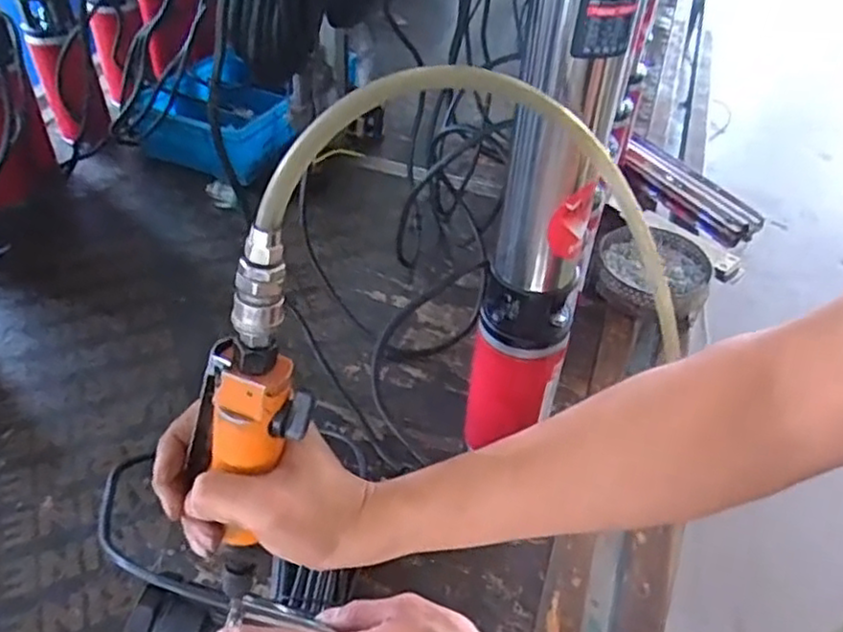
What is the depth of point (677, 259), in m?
0.836
